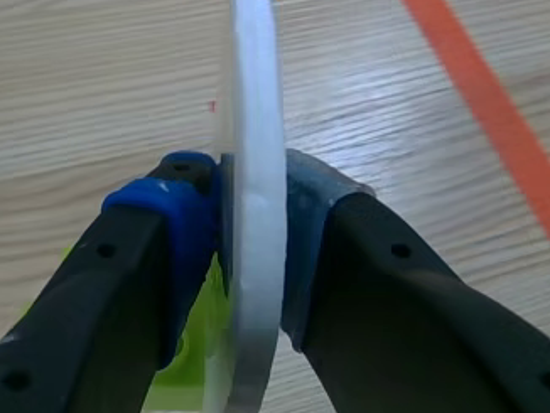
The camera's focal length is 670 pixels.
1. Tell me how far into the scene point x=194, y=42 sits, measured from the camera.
26.5 cm
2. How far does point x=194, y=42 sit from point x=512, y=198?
13.5 cm
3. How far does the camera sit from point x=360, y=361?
12.5 cm
